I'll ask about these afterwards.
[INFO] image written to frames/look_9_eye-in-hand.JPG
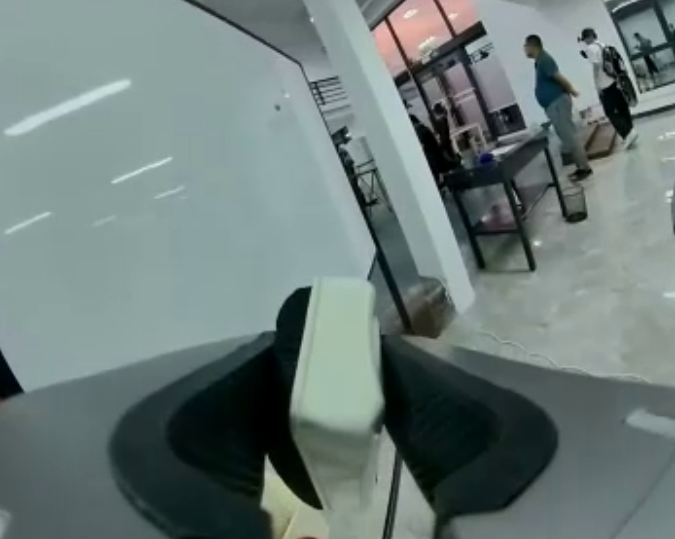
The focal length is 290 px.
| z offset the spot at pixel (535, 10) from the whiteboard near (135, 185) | 3.16 m |
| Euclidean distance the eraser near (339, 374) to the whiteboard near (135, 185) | 0.34 m |
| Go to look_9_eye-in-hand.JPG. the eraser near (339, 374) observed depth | 0.09 m |
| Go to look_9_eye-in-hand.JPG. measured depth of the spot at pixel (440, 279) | 1.94 m |
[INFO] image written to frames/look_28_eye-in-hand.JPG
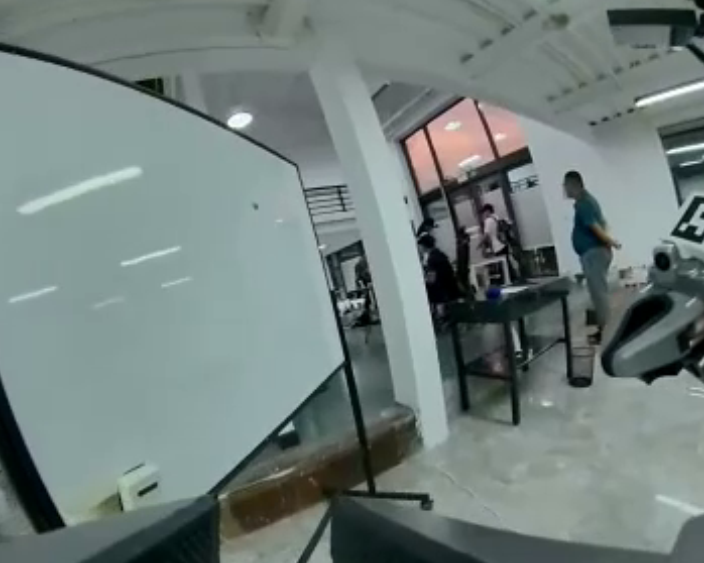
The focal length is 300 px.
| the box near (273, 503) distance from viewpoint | 1.28 m |
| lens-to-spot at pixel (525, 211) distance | 6.39 m |
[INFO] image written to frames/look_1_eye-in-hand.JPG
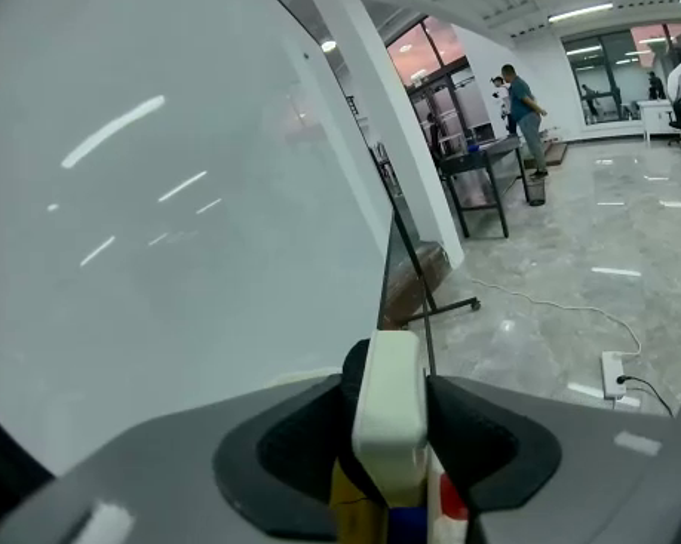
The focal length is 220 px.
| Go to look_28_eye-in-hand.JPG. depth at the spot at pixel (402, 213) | 1.92 m |
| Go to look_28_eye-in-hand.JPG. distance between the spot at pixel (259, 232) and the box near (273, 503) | 1.37 m |
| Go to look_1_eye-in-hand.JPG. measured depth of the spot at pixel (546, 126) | 3.15 m |
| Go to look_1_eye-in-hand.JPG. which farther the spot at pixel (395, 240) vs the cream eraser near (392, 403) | The spot at pixel (395, 240) |
